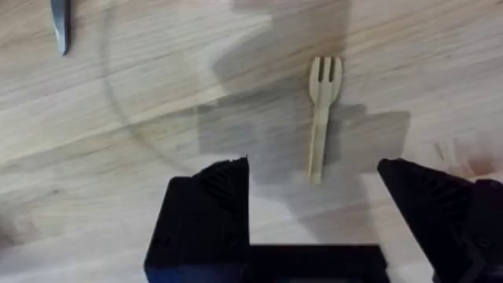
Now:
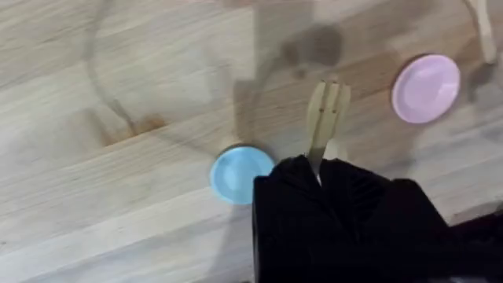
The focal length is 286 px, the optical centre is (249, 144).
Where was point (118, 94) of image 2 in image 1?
[451, 135]
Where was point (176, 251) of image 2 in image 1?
out of view
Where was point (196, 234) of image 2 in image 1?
out of view
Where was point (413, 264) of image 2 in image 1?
on the gripper
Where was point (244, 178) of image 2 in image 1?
out of view
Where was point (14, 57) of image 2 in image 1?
[351, 88]
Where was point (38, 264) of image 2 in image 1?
out of view
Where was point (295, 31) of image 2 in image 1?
out of view
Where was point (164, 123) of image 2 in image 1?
[491, 170]
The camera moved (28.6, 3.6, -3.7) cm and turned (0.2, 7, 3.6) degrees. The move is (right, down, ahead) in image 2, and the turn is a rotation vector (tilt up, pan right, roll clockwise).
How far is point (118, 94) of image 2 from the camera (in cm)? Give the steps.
Same point in image 1: (451, 135)
Lens distortion: small
Corrected for the turn = (451, 135) rotated by (-0.2, -7, -3.6) degrees = (402, 126)
Parallax in x = 402 - 118 = 284 px
Pixels from centre = 402 - 249 = 153 px
Depth = (focal length · move right - pixels from centre · move ahead) / parallax = (286 · 28.6 - 153 · (-3.7)) / 284 = (8179.6 - (-566.1)) / 284 = 8745.7 / 284 = 30.8 cm
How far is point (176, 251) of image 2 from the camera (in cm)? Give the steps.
Same point in image 1: out of view, so can't triangulate
Depth ≈ 39.4 cm
